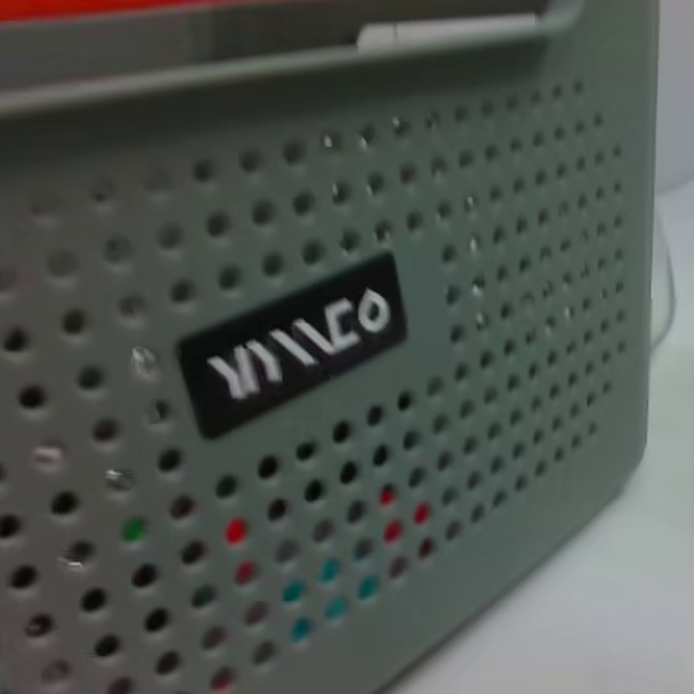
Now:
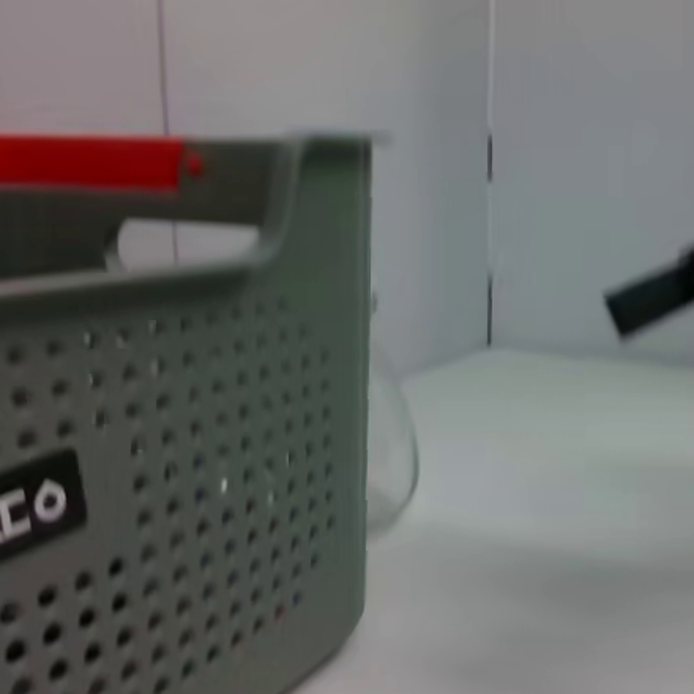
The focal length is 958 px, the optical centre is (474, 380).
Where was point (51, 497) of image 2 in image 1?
[374, 308]
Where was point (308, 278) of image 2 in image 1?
[603, 56]
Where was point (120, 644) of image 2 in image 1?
[440, 468]
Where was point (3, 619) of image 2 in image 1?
[337, 438]
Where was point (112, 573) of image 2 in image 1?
[431, 393]
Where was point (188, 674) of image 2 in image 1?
[500, 502]
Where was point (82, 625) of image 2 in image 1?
[407, 447]
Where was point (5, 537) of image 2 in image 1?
[335, 349]
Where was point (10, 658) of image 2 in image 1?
[344, 479]
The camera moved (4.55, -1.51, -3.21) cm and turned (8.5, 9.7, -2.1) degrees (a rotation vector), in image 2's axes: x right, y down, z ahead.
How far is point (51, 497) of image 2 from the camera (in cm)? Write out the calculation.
Match in image 1: (374, 308)
Lens distortion: small
Corrected for the turn = (374, 308) rotated by (-8.5, -9.7, 2.1) degrees = (205, 444)
Disparity in x = 205 - 51 = 154 px
Pixels from centre = 205 - 474 = -269 px
Depth = (focal length · move right - pixels from centre · move ahead) / disparity = (958 · 4.55 - (-269) · (-3.21)) / 154 = (4358.9 - 863.49) / 154 = 3495.41 / 154 = 22.7 cm
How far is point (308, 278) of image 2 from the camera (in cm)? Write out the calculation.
Match in image 1: (603, 56)
Lens distortion: small
Corrected for the turn = (603, 56) rotated by (-8.5, -9.7, 2.1) degrees = (447, 212)
Disparity in x = 447 - 308 = 139 px
Pixels from centre = 447 - 474 = -27 px
Depth = (focal length · move right - pixels from centre · move ahead) / disparity = (958 · 4.55 - (-27) · (-3.21)) / 139 = (4358.9 - 86.67) / 139 = 4272.23 / 139 = 30.7 cm
